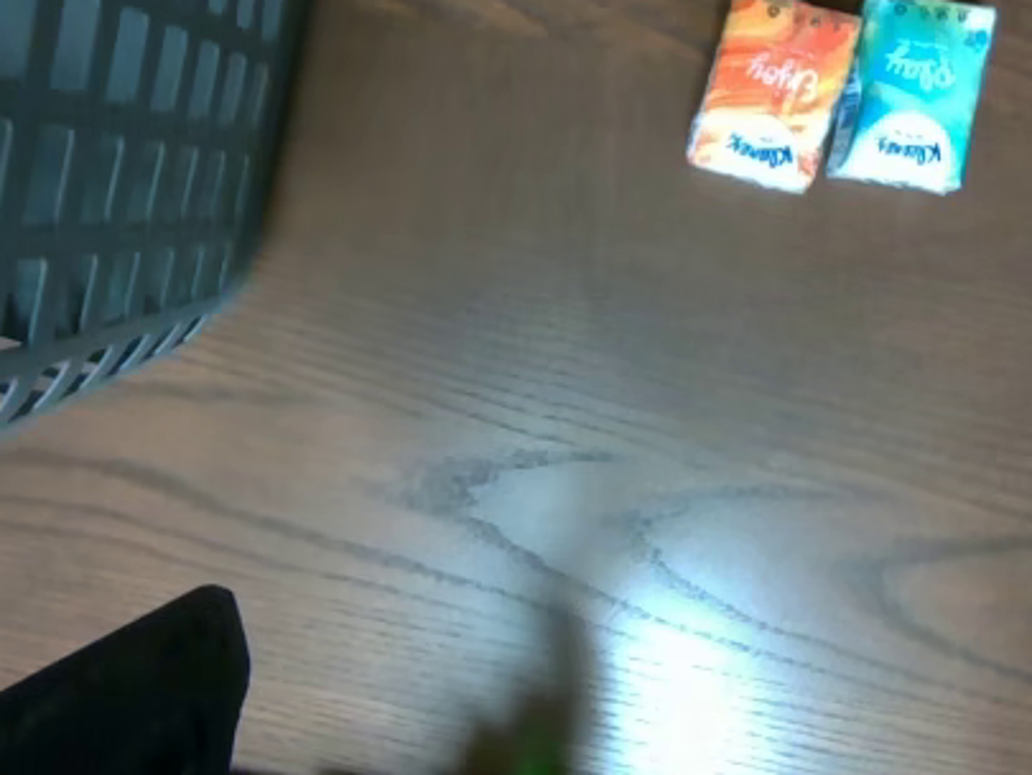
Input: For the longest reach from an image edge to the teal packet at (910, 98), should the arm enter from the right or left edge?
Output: left
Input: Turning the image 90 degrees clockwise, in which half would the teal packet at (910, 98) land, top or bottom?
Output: bottom
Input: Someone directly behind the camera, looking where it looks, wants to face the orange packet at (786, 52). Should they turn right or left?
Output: right
